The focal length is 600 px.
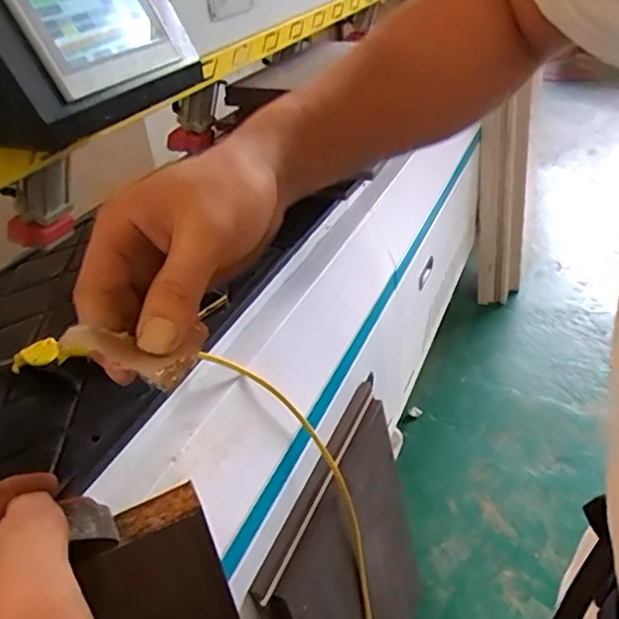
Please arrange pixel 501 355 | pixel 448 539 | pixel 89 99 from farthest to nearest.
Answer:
pixel 501 355
pixel 448 539
pixel 89 99

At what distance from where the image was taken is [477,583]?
137.7cm

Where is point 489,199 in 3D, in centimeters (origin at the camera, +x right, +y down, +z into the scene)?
(63.2, -38.4, 205.8)

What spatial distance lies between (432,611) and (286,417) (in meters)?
0.758

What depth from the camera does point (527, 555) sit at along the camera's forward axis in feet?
4.633

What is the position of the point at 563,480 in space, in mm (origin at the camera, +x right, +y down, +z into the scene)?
(660, 443, 1557)

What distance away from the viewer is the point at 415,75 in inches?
15.05

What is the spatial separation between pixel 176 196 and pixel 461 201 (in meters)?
1.598

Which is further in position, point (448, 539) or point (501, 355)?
point (501, 355)

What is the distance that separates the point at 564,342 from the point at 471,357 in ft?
1.061

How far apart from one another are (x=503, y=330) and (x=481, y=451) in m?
0.573

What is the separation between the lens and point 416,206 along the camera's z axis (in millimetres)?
1313

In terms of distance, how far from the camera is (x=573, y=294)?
2204 mm

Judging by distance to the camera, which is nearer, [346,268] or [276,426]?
[276,426]

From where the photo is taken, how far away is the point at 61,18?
24.34 inches

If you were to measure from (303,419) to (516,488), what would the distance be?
3.058 ft

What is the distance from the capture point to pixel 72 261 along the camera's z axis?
1.034 metres

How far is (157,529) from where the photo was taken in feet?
0.860

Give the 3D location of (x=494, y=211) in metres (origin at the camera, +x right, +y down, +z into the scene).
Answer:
(0.655, -0.350, 2.086)

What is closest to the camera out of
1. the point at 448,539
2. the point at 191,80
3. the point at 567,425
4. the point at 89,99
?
the point at 89,99

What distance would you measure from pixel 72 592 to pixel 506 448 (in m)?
1.653

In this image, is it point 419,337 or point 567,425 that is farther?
point 567,425

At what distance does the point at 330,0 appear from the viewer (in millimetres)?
1395
